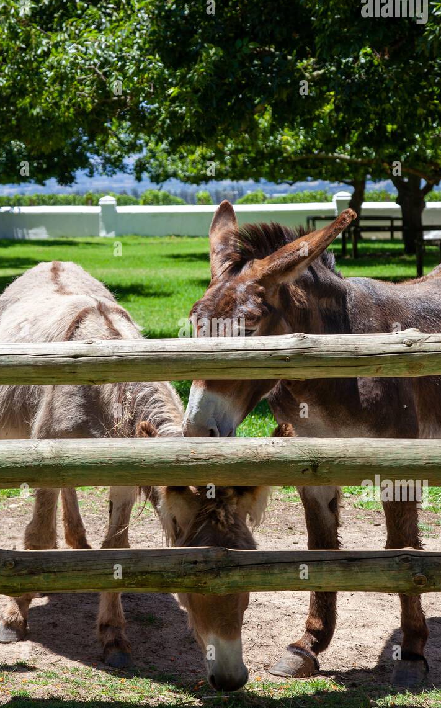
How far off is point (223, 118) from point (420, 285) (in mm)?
3887

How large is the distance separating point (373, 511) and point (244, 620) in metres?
2.00

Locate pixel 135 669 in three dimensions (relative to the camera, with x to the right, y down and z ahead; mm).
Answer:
(-443, 1641, 4211)

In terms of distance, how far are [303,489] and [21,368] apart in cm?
169

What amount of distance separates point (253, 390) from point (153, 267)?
19.9m

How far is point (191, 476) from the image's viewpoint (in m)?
3.45

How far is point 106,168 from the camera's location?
38.5 metres

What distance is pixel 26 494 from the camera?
6748mm

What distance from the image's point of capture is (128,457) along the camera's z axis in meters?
3.50

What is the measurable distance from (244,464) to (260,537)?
257 cm

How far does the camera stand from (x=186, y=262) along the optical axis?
24993mm

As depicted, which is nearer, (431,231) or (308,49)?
(308,49)

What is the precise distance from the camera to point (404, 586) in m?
3.51

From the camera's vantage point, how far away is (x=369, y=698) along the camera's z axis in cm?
388

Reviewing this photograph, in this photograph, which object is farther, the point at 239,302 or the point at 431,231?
the point at 431,231

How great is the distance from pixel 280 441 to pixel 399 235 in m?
32.7

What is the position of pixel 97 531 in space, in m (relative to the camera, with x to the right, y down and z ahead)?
(-0.92, 1.33, 6.05)

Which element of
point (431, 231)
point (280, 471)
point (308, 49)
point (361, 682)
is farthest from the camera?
point (431, 231)

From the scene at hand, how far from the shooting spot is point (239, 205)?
39279 millimetres

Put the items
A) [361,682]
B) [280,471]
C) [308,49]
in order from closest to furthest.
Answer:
[280,471] → [361,682] → [308,49]

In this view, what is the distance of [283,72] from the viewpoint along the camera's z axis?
7853 mm

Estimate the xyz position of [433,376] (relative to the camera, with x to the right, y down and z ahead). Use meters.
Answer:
(1.15, 0.12, 4.40)

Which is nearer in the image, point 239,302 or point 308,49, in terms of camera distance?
point 239,302
